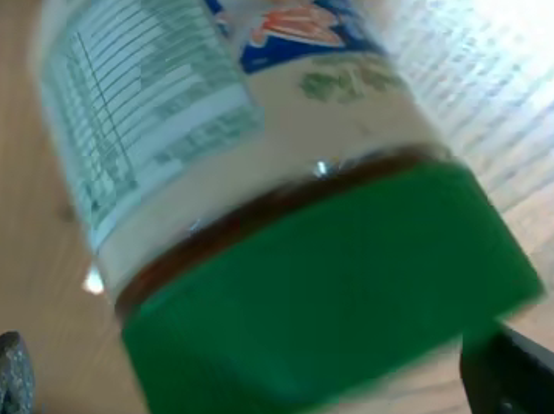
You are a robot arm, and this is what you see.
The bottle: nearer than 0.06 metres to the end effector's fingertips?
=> Yep.
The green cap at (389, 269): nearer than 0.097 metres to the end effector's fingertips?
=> Yep.
